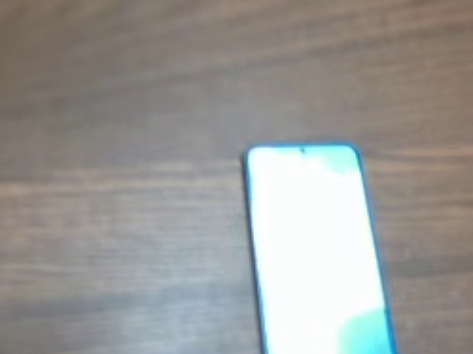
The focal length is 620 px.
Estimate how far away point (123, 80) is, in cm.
39.5
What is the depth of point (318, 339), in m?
0.35
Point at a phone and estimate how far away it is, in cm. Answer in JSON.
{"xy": [322, 296], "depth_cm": 35.8}
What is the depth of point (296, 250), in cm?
36.6
